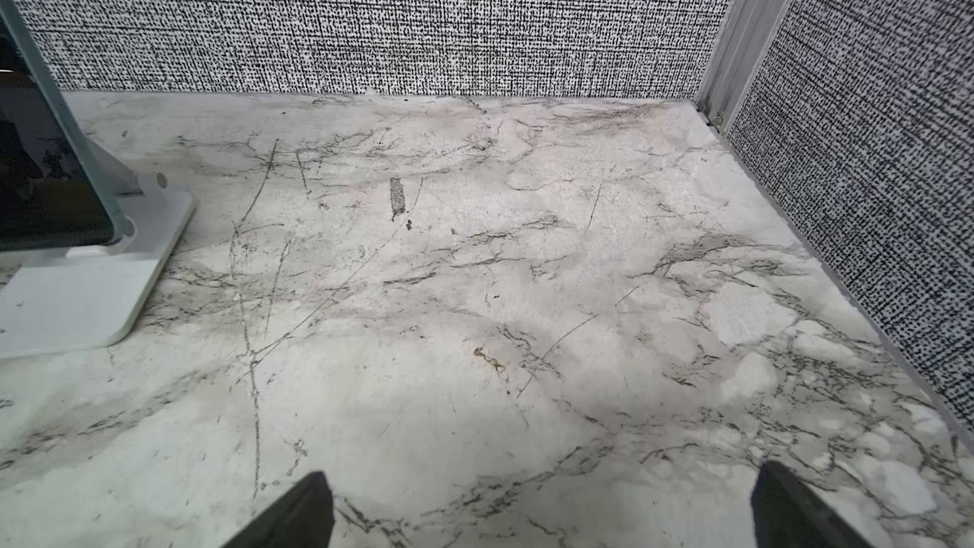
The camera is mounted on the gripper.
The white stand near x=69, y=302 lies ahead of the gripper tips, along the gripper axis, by 11 centimetres.
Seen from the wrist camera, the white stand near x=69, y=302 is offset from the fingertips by 23 centimetres to the left.
